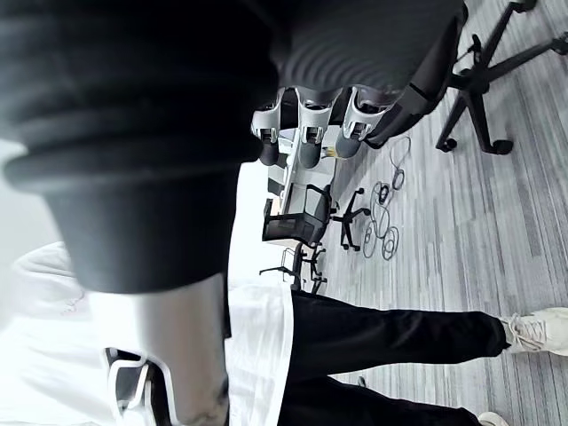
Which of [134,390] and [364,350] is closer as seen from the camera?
[134,390]

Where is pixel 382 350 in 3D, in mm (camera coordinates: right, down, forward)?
(241, 289, 603)

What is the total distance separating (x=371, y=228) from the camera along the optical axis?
2.025m

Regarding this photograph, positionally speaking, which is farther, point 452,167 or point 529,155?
point 452,167

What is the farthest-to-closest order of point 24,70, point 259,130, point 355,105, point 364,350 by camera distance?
point 364,350 → point 259,130 → point 355,105 → point 24,70

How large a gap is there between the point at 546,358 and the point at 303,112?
985 millimetres

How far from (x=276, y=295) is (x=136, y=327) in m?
0.514

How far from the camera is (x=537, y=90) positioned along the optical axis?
836 mm

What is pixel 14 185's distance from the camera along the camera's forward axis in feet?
0.232

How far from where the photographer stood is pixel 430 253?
50.16 inches

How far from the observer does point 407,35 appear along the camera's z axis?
0.075 metres

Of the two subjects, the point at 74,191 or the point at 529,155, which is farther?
the point at 529,155

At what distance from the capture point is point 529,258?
30.96 inches

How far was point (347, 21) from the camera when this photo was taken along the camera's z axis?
2.61 inches

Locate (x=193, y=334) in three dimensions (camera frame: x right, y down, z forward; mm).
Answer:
(-23, 31, 74)

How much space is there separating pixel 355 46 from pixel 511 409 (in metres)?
1.134

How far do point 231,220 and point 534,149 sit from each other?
3.717ft

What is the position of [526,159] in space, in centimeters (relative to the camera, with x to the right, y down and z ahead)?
(80.7, -20.5, 84.6)

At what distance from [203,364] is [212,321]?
0.016 m

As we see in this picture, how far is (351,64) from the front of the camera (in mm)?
80

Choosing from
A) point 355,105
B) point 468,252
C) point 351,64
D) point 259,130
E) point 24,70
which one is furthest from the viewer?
point 468,252

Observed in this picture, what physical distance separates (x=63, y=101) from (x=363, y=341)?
2.175 ft

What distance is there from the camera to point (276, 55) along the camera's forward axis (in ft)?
0.223
